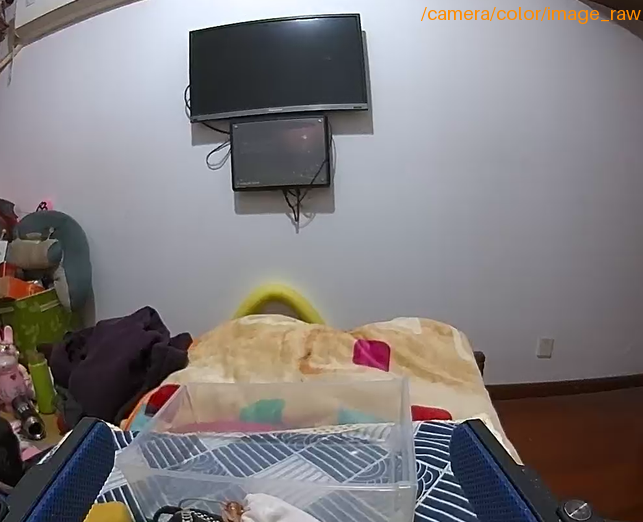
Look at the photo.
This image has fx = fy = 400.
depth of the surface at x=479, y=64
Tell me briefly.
Roughly 1.53m from the viewpoint.
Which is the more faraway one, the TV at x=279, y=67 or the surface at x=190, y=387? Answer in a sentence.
The farther one is the TV at x=279, y=67.
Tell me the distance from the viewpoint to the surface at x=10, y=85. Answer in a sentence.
It's about 1.62m away.
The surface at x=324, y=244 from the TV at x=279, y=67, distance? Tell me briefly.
Somewhere around 0.77m.
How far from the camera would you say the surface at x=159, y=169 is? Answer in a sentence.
I'd say 1.66m.
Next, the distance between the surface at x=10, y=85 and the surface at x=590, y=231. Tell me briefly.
Straight line: 3.11m.
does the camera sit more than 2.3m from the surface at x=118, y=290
no
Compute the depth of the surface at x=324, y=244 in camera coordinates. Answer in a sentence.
I'd say 1.68m.
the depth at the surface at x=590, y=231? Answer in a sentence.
The surface at x=590, y=231 sits about 1.60m away.
